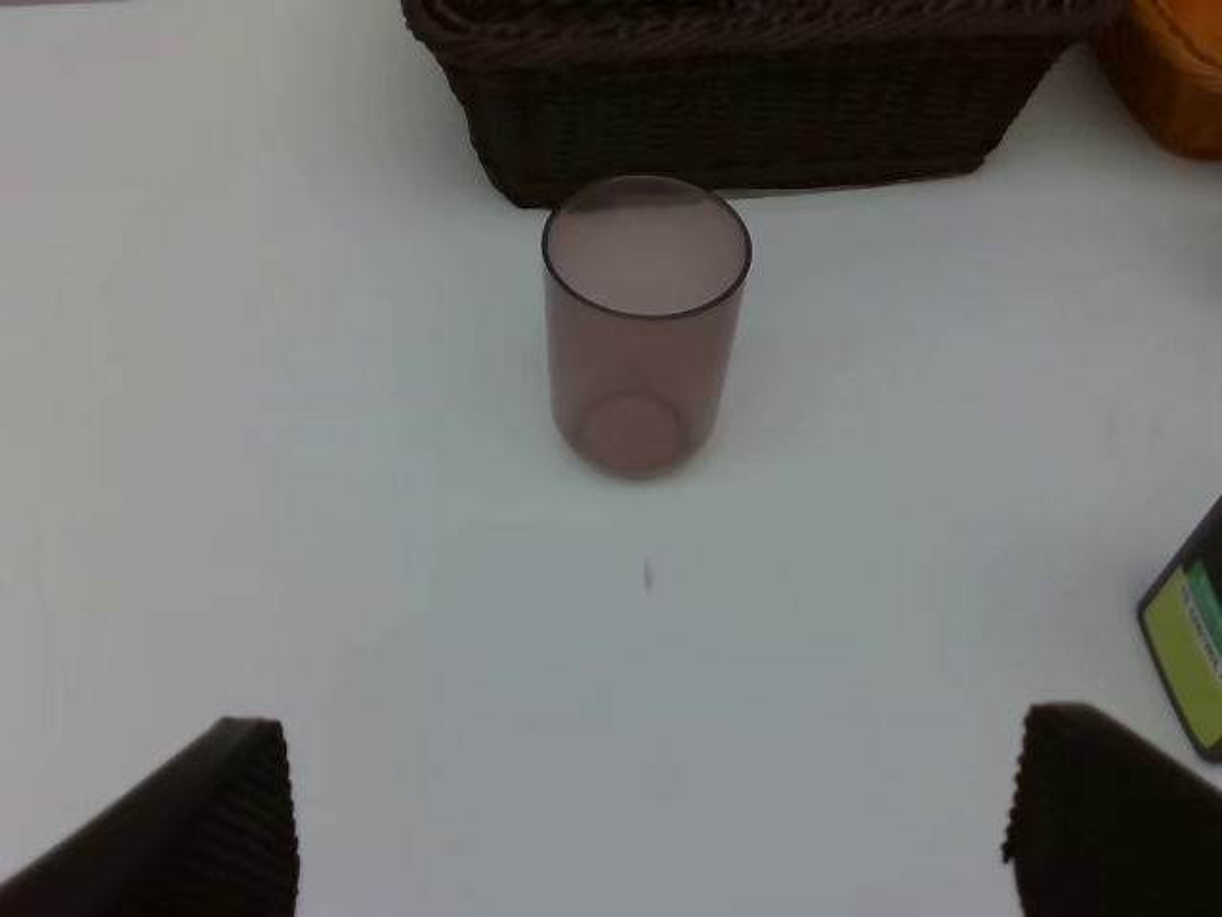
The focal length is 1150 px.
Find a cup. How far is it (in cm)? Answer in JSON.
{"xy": [646, 256], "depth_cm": 39.9}
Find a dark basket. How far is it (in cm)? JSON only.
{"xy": [711, 94], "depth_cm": 47.4}
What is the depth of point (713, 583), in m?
0.408
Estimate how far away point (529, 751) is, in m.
0.367
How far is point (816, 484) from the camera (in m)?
0.438
